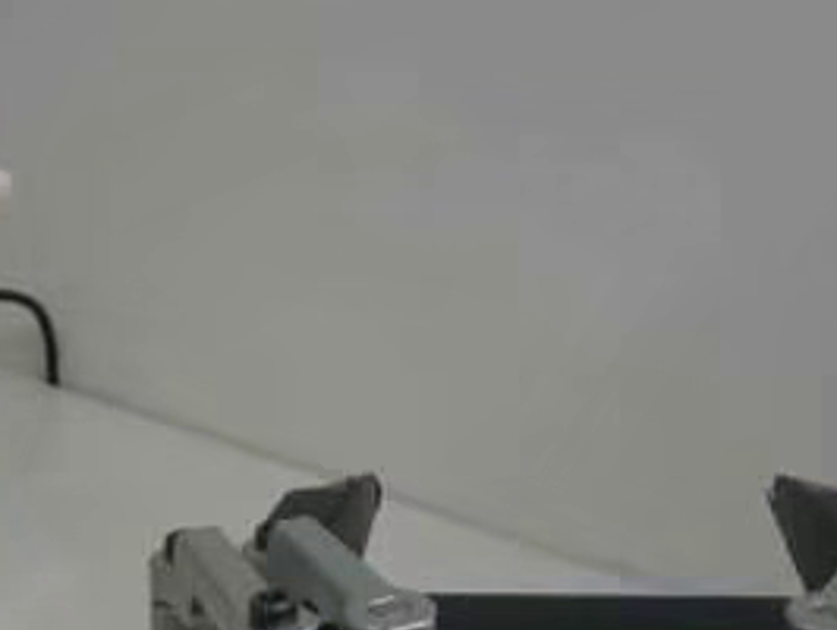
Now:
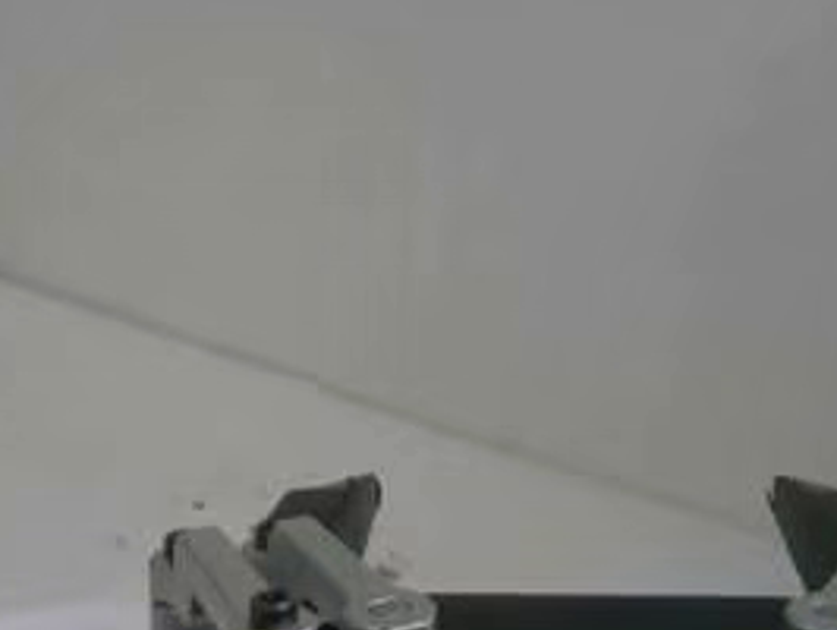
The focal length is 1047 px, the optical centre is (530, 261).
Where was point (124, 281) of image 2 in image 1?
[238, 407]
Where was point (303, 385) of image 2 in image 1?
[417, 510]
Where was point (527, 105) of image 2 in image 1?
[635, 229]
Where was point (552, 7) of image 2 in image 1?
[658, 132]
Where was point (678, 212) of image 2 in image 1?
[793, 333]
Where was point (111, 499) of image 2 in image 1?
out of view
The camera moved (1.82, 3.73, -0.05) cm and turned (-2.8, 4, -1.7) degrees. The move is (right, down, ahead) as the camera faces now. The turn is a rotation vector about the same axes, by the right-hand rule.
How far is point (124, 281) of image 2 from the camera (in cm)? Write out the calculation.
In image 1: (238, 407)
Lens distortion: small
With the camera's turn undone = (238, 407) rotated by (2.8, -4, 1.7) degrees = (156, 348)
Parallax in y = 348 − 281 = 67 px
Pixels from centre = 348 − 261 = 87 px
Depth = (focal length × move down − pixels from centre × move ahead) / parallax = (1047 × 3.73 − 87 × (-0.05)) / 67 = (3905.31 − (-4.35)) / 67 = 3909.66 / 67 = 58.4 cm
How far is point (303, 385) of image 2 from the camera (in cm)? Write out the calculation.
In image 1: (417, 510)
Lens distortion: small
With the camera's turn undone = (417, 510) rotated by (2.8, -4, 1.7) degrees = (337, 454)
Parallax in y = 454 − 385 = 69 px
Pixels from centre = 454 − 261 = 193 px
Depth = (focal length × move down − pixels from centre × move ahead) / parallax = (1047 × 3.73 − 193 × (-0.05)) / 69 = (3905.31 − (-9.65)) / 69 = 3914.96 / 69 = 56.7 cm
